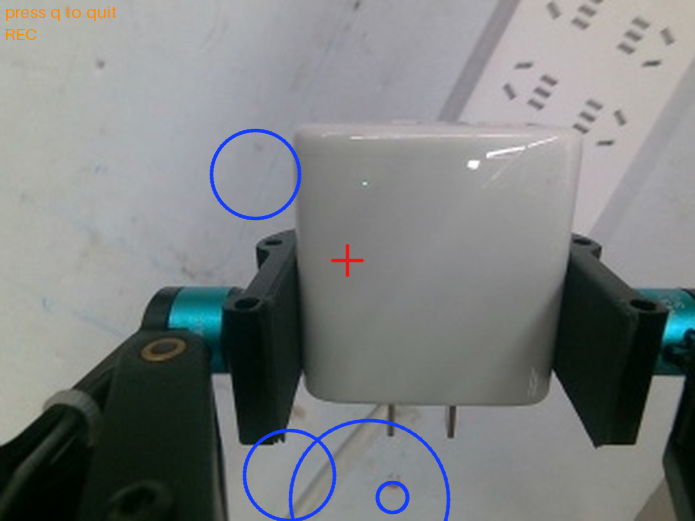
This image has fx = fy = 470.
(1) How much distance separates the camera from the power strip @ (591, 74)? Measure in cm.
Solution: 21.9 cm.
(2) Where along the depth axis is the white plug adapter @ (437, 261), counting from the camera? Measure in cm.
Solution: 8.5 cm.
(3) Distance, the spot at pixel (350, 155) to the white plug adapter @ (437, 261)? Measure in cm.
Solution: 2.5 cm.
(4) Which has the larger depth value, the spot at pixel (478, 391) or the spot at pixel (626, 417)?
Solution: The spot at pixel (478, 391).
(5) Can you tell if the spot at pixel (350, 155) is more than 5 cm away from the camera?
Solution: Yep.
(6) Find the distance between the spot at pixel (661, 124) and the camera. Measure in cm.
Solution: 24.4 cm.
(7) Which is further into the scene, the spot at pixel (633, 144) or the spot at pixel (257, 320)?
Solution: The spot at pixel (633, 144).
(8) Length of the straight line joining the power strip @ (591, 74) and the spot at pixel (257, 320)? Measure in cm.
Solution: 21.9 cm.
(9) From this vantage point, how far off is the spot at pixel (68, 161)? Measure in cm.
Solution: 28.7 cm.
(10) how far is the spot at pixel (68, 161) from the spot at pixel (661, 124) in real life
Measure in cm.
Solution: 33.7 cm.
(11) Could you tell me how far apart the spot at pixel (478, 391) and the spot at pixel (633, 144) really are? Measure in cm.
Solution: 18.9 cm.
